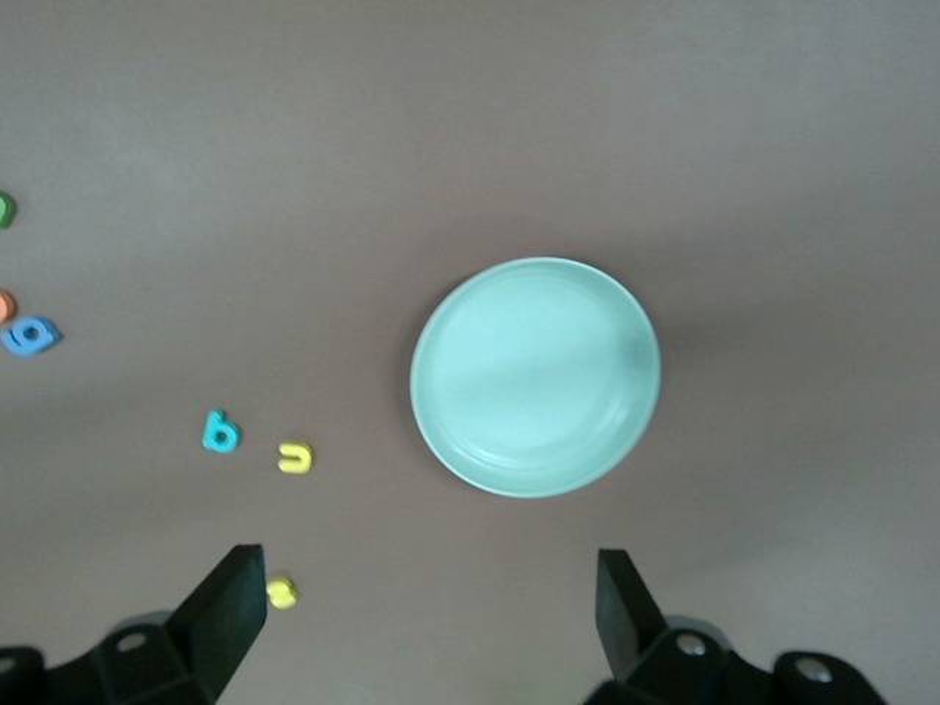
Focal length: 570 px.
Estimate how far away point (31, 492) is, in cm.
45.9
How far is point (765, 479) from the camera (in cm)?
52.1
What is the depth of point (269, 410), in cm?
45.9
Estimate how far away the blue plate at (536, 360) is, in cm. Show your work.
Real size ≈ 19.9 cm
Edges: (415, 417), (654, 338)
Apparent size = √((654 - 415)² + (417 - 338)²) = 252 px
Depth = focal length × real size / apparent size = 570 × 19.9 / 252 = 45.0 cm
